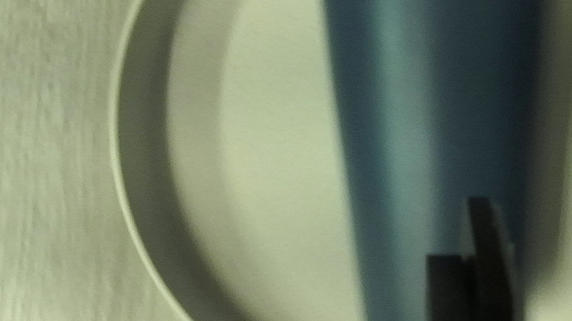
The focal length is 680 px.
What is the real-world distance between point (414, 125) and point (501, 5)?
0.182ft

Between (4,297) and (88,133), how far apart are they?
0.227 ft

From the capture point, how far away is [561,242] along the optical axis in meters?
0.284

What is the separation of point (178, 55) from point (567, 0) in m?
0.166

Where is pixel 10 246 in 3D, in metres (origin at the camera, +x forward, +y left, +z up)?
(0.281, 0.102, -0.034)

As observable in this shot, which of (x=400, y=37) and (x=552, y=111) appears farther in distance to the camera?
(x=552, y=111)

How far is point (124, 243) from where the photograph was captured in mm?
282

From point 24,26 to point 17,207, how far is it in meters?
0.069

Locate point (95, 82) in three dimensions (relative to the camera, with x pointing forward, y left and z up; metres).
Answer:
(0.286, 0.071, 0.029)

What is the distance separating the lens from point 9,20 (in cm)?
28.7

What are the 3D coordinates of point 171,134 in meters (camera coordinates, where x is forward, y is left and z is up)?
(0.285, 0.043, 0.010)

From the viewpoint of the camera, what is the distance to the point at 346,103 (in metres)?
0.274

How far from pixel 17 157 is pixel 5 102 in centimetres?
2.1

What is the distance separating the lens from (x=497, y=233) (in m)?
0.125

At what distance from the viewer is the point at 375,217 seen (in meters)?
0.265

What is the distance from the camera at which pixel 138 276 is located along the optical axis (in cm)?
28.1

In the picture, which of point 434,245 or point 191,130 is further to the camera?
point 191,130

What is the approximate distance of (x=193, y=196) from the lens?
28.4 cm

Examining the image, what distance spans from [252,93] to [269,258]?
6.7cm

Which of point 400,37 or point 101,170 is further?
point 101,170

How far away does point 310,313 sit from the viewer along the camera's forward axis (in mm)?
281
